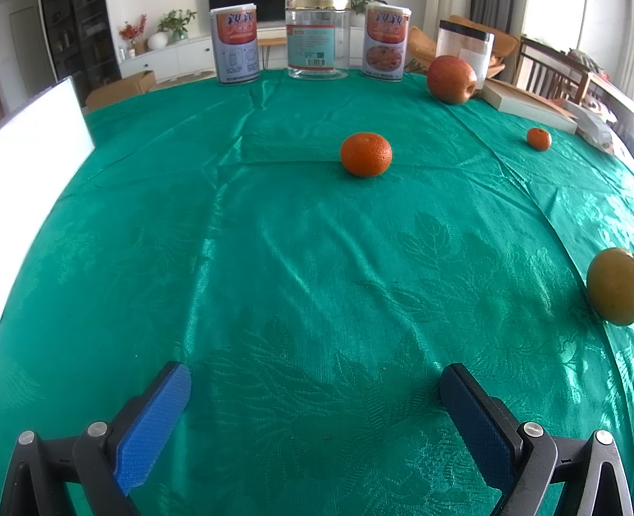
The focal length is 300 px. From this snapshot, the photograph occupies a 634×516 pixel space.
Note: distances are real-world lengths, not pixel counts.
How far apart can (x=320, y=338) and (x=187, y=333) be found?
0.059 meters

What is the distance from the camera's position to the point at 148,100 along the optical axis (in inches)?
13.87

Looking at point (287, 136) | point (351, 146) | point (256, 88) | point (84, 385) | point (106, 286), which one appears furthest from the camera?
point (256, 88)

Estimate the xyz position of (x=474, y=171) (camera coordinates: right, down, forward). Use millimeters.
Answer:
(129, -73, 212)

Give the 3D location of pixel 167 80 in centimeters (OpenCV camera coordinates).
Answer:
(-131.0, -160.5, 204.0)

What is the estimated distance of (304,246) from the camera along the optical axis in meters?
0.154

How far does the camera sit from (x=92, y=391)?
97 mm

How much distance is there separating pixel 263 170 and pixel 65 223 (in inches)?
6.65

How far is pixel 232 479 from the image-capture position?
81 mm

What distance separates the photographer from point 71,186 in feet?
0.689

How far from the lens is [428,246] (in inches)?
6.10

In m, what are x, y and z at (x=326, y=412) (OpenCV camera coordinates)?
(0.004, 0.057, 0.100)

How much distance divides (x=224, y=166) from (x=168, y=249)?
83 mm

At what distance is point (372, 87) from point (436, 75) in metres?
0.087

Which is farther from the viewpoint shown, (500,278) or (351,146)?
(351,146)

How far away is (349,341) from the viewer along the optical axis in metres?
0.119

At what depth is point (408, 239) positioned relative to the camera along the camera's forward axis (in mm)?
158

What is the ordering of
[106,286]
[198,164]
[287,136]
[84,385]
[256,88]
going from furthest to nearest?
[256,88], [287,136], [198,164], [106,286], [84,385]

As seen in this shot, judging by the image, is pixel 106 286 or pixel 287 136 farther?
pixel 287 136

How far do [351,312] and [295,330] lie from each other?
0.026 m

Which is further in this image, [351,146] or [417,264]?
[351,146]

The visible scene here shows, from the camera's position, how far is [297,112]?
0.272 metres

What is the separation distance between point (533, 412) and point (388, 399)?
72 millimetres
